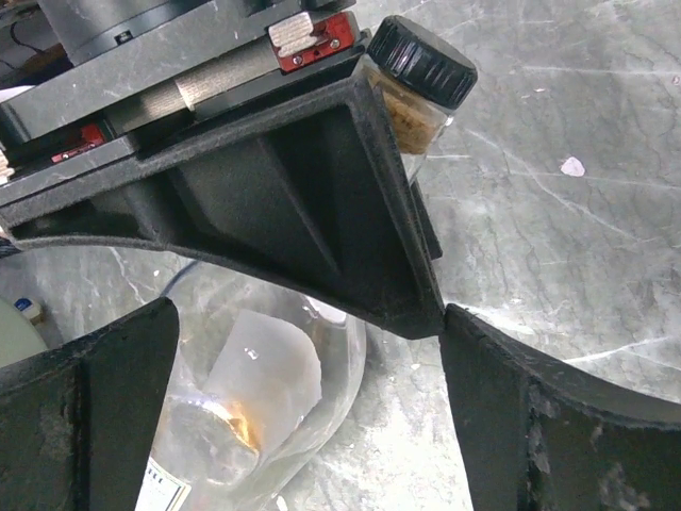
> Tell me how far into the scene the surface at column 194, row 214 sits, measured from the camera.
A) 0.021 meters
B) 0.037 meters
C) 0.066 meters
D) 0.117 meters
D
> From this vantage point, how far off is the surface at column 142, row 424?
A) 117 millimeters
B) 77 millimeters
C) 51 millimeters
A
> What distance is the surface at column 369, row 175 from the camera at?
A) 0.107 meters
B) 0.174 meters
A
